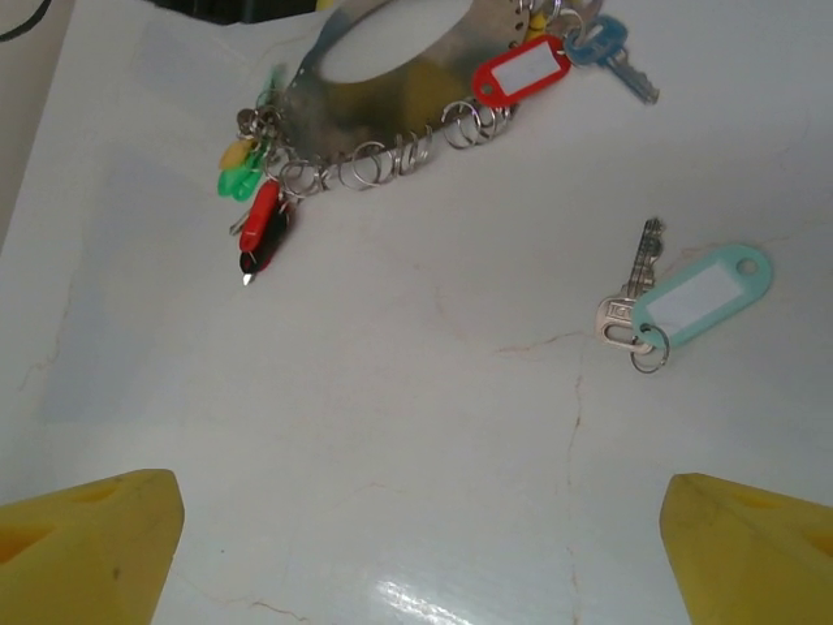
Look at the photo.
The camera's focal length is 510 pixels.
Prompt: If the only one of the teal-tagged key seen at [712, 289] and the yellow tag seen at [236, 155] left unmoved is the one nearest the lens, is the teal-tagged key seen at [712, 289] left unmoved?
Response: Yes

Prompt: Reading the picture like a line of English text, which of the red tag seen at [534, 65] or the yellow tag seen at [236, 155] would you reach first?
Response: The yellow tag

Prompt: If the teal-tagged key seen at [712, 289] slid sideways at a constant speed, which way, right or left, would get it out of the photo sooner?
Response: Right

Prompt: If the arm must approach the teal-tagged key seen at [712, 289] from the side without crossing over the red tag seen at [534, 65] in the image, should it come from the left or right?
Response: Right

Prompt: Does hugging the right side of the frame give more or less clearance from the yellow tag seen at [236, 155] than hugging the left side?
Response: More

